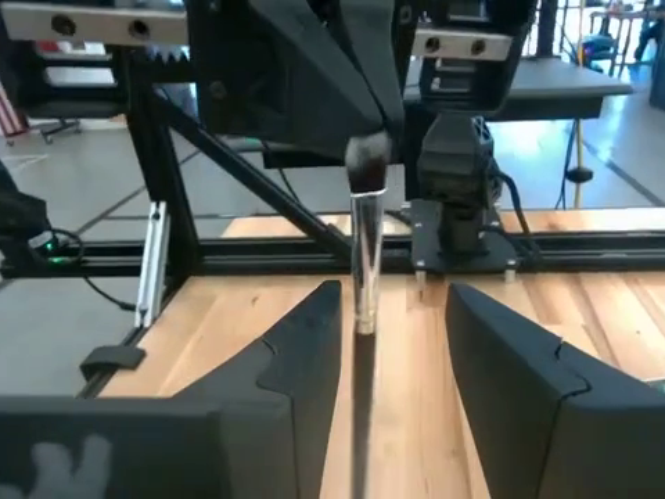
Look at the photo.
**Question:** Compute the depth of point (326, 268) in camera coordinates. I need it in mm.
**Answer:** It's roughly 581 mm from the lens.

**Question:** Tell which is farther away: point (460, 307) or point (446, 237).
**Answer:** Point (446, 237) lies farther out.

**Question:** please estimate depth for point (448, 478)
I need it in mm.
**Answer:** It's 319 mm away.

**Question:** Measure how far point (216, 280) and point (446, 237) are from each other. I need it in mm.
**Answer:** About 303 mm.

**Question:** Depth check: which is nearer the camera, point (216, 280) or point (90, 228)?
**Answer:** Point (216, 280), it seems.

